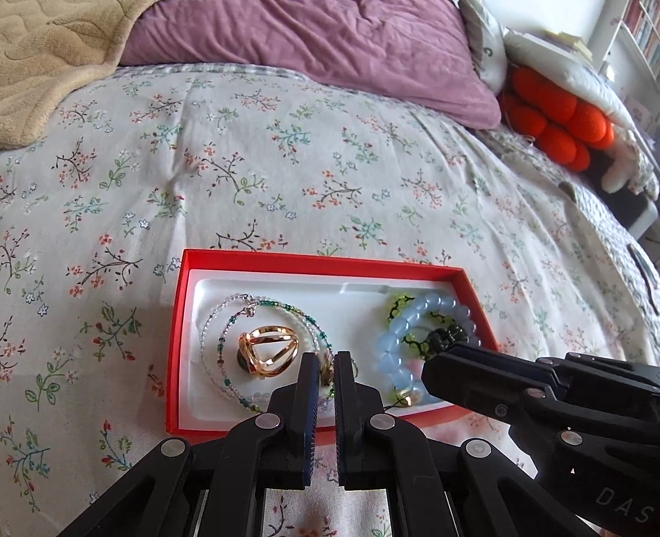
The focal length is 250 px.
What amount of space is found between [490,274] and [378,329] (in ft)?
0.596

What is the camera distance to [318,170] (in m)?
0.291

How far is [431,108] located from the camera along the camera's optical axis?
1.770 ft

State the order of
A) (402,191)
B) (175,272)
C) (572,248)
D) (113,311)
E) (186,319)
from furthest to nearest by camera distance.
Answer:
(572,248) > (402,191) > (175,272) > (113,311) > (186,319)

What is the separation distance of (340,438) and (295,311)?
9.3 cm

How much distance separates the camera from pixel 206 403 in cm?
11.9

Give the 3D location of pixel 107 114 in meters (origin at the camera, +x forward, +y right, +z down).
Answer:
(0.234, -0.250, -0.183)

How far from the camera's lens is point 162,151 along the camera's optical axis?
0.239 metres

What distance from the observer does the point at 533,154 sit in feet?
1.772

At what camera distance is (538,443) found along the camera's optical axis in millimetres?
63

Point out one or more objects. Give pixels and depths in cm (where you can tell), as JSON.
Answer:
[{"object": "orange cushion", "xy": [557, 119], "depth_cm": 56.2}, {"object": "gold clip", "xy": [268, 350], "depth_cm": 14.5}, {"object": "pale blue bead bracelet", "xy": [395, 331]}, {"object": "red jewelry box", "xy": [284, 264], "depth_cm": 16.6}, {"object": "small gold earring", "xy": [327, 374]}]

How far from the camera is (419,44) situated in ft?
1.563

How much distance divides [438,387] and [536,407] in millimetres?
45

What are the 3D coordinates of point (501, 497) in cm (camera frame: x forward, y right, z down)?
(4.6, 3.8, 4.9)

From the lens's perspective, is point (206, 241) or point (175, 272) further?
point (206, 241)

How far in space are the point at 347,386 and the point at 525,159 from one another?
629 mm

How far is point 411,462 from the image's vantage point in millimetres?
62

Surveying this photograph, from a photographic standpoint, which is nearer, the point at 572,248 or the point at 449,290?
the point at 449,290
